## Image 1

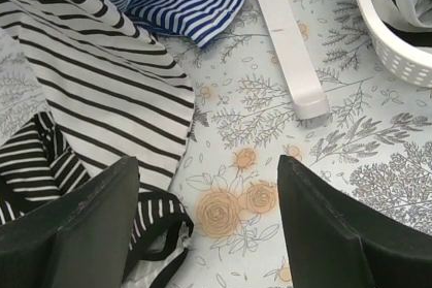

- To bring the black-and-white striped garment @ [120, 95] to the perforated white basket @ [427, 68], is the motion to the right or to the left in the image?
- Right
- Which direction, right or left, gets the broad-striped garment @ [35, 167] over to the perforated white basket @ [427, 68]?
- Right
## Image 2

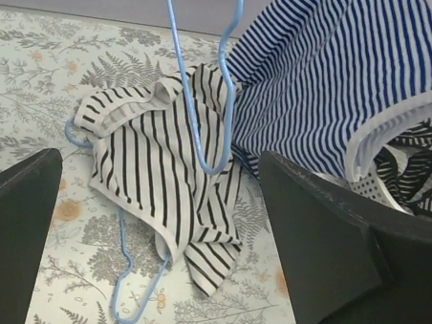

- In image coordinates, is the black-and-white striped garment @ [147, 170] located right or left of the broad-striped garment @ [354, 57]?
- Left
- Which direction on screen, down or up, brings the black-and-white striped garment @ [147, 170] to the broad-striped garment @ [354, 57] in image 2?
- Up
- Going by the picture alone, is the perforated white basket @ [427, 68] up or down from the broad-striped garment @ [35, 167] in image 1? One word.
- Up
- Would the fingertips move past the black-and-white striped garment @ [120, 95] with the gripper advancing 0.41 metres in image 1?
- Yes
